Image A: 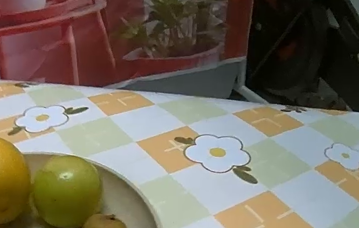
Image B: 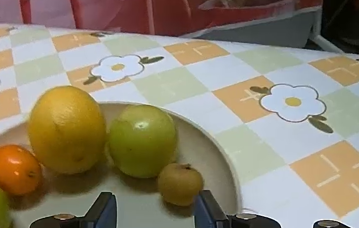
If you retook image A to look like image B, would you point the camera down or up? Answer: down
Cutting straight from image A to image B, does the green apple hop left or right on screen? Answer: right
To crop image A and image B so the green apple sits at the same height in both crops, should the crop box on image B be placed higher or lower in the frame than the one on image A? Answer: higher
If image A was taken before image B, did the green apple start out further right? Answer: no
